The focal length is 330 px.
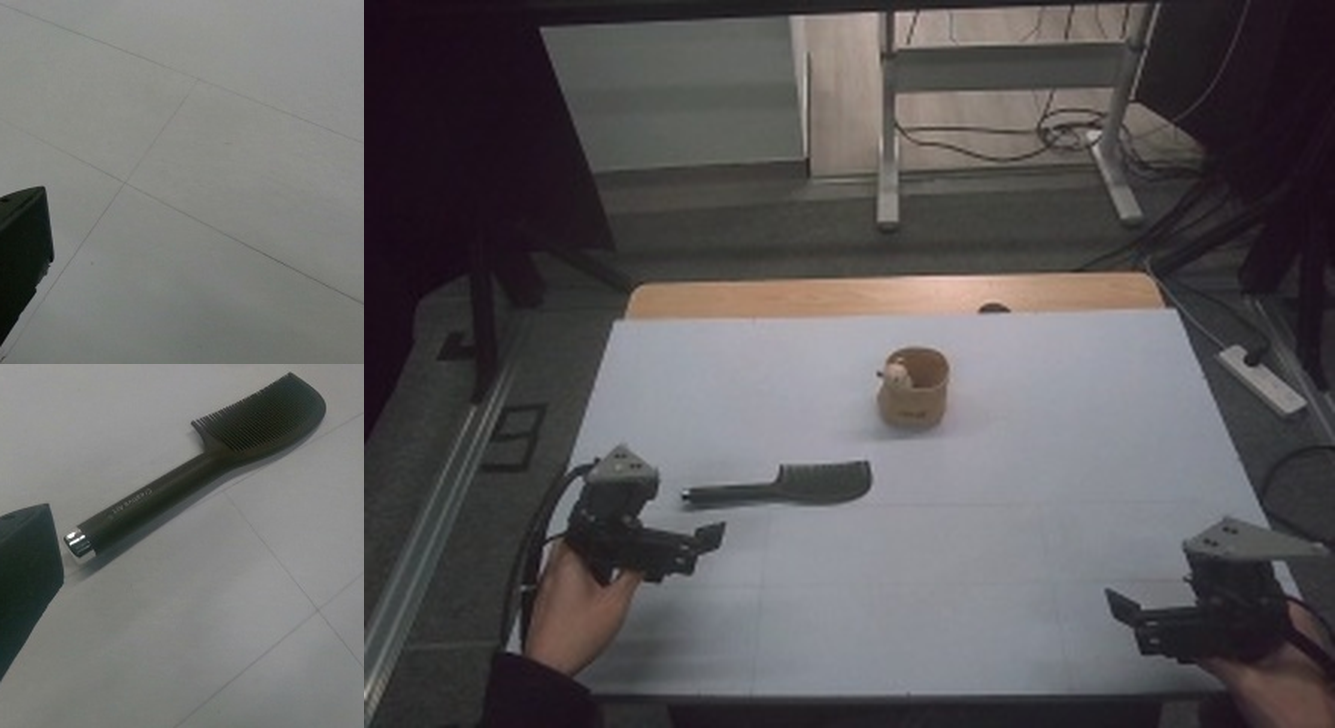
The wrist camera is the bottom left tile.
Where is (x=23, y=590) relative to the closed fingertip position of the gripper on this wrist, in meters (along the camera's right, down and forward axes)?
(-0.047, 0.014, -0.032)

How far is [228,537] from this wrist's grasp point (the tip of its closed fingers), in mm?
92

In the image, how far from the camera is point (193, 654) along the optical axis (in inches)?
6.69

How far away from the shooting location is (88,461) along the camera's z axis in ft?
0.689

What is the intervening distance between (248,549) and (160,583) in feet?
0.184

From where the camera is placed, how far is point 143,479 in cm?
20.8

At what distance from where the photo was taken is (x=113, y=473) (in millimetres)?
208

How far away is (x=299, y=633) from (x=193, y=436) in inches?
5.67

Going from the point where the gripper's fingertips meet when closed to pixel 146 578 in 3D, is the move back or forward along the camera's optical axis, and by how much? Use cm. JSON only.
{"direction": "forward", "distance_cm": 7.7}

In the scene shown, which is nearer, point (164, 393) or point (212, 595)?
point (212, 595)

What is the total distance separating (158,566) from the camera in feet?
0.613

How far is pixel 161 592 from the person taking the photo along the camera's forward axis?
7.14 inches

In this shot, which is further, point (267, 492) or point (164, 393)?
point (164, 393)

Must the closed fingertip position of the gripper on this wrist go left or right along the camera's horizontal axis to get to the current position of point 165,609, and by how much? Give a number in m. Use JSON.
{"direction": "left", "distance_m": 0.020}

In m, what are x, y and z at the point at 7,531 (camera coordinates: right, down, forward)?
(-0.037, -0.003, 0.072)

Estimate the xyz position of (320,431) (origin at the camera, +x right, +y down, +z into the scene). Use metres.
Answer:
(0.103, -0.085, 0.237)

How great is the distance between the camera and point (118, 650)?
168 millimetres

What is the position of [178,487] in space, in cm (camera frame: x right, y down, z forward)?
(-0.2, -3.4, 19.2)

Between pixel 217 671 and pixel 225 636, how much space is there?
0.018 m

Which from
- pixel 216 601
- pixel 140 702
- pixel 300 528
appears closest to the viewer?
pixel 140 702

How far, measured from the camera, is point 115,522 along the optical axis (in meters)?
0.176

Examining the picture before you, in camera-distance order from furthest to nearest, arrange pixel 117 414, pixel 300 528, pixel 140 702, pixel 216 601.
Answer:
pixel 117 414
pixel 300 528
pixel 216 601
pixel 140 702

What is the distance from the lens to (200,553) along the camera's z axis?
0.192 meters

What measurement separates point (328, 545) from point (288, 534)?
0.026 metres

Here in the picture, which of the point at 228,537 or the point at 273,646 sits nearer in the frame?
the point at 273,646

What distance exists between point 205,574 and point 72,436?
0.124 metres
